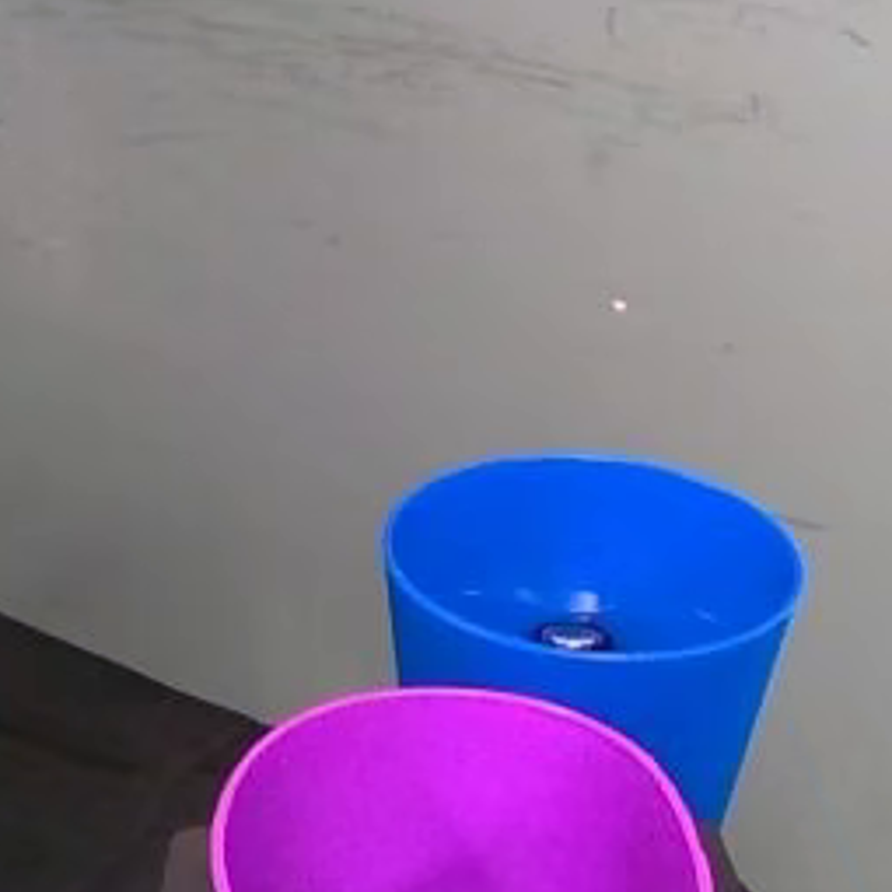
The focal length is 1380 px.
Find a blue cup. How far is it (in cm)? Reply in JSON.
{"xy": [606, 585], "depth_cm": 23.7}
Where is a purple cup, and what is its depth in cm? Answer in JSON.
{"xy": [459, 872], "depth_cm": 15.3}
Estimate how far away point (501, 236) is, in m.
0.669
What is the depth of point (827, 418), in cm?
61.6
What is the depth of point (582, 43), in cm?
60.8
